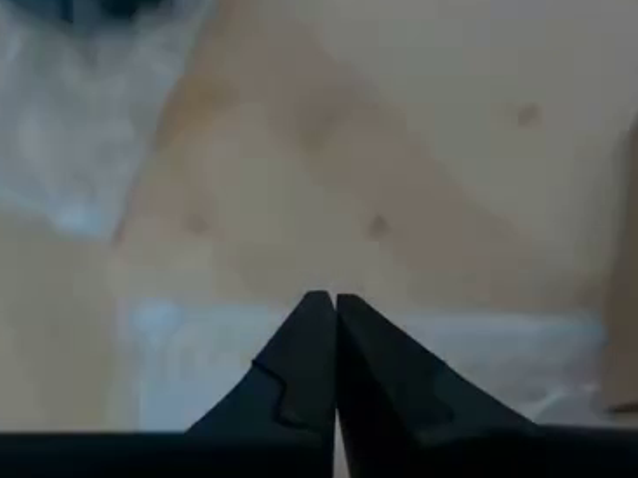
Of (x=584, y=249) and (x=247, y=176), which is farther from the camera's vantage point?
(x=247, y=176)

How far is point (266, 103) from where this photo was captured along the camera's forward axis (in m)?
0.239

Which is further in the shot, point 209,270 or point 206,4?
point 206,4

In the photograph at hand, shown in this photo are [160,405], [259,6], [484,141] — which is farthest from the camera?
[259,6]

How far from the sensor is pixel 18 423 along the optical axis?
0.663 feet

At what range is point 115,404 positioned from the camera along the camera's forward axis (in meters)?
0.201

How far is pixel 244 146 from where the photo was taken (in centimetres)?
23.3

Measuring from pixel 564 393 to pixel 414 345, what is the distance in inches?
5.02

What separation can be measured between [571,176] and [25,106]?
0.767 ft

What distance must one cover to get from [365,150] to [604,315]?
0.101m

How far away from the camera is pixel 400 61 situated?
0.784 ft

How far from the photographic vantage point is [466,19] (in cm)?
24.3

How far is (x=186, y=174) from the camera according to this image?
23.1 centimetres

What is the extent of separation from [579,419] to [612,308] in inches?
1.44

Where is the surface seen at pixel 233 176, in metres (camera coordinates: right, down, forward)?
(-0.035, -0.026, 0.229)

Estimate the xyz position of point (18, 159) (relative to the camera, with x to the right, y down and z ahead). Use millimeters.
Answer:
(-134, -36, 240)

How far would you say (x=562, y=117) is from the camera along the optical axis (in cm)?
22.2

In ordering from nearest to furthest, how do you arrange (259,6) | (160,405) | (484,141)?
(160,405) < (484,141) < (259,6)

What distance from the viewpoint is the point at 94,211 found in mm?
228

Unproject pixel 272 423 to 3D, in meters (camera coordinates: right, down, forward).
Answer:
(-0.005, 0.020, 0.060)

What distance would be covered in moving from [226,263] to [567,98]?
0.146m

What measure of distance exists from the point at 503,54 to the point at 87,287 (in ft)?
0.630

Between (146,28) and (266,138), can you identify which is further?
(146,28)
